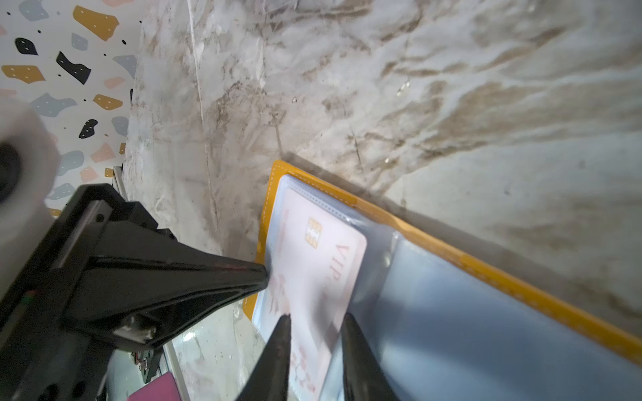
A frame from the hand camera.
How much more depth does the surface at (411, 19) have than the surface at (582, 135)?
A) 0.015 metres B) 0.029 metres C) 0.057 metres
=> B) 0.029 metres
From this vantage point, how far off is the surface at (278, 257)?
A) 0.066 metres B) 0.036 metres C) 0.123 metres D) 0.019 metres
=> C) 0.123 metres
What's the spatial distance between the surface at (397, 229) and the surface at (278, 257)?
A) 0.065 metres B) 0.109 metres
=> A) 0.065 metres
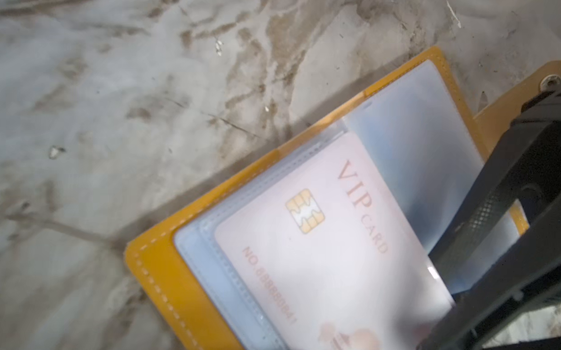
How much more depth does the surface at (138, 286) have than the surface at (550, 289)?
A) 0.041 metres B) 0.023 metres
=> B) 0.023 metres
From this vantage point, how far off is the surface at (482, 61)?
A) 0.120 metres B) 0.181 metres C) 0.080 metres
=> B) 0.181 metres
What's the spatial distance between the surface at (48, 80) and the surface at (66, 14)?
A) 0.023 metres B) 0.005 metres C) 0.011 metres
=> A) 0.023 metres
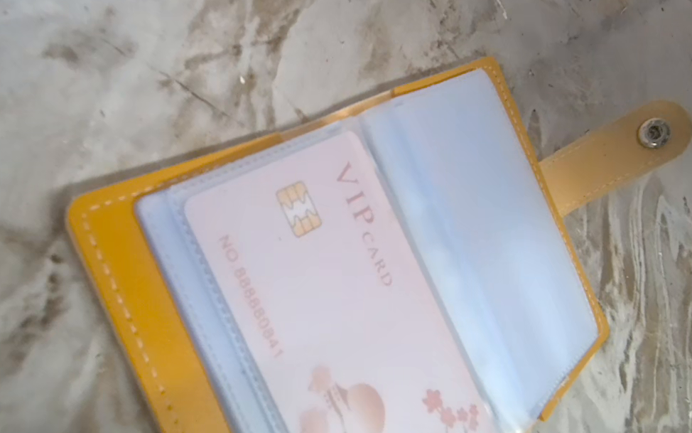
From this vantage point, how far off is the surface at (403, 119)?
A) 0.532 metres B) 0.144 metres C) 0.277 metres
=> B) 0.144 metres
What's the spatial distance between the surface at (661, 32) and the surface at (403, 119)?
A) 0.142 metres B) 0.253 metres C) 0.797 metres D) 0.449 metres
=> B) 0.253 metres
